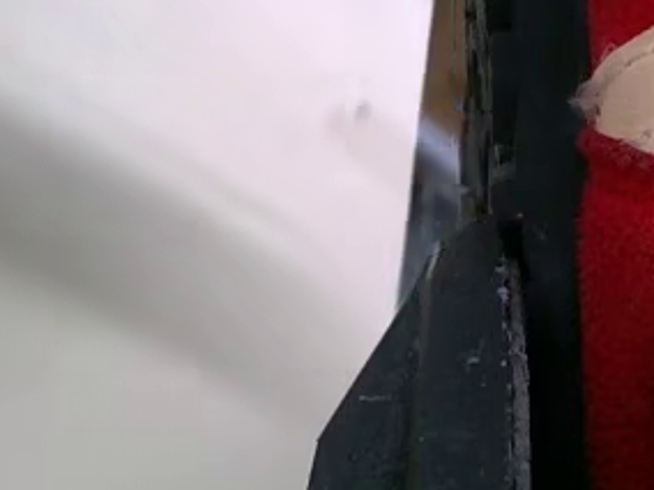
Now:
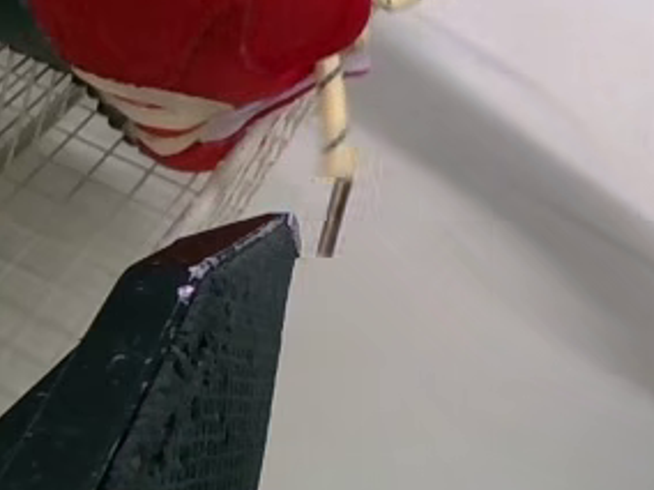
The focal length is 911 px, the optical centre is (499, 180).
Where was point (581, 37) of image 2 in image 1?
[216, 33]
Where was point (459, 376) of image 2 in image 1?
[45, 439]
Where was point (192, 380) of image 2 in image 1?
on the gripper
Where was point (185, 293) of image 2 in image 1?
on the gripper
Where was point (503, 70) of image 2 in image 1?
[120, 64]
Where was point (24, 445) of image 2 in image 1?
on the gripper
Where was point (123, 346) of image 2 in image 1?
on the gripper
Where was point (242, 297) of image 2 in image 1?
on the gripper
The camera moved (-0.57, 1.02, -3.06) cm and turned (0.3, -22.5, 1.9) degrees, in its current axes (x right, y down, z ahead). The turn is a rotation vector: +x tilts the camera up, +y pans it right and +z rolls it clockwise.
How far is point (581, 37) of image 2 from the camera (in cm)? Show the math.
Match in image 1: (216, 33)
Lens distortion: small
Without the rotation = (216, 33) rotated by (-0.3, 22.5, -1.9) degrees = (578, 47)
Shift in y = 47 - 37 = 10 px
Pixels from centre = 47 - 180 = -133 px
Depth = (focal length * move down - pixels from centre * move ahead) / shift = (911 * 1.02 - (-133) * (-3.06)) / 10 = (929.22 - 406.98) / 10 = 522.24 / 10 = 52.2 cm
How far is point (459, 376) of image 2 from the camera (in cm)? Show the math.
Match in image 1: (45, 439)
Lens distortion: too large to triangulate
Depth ≈ 31.7 cm
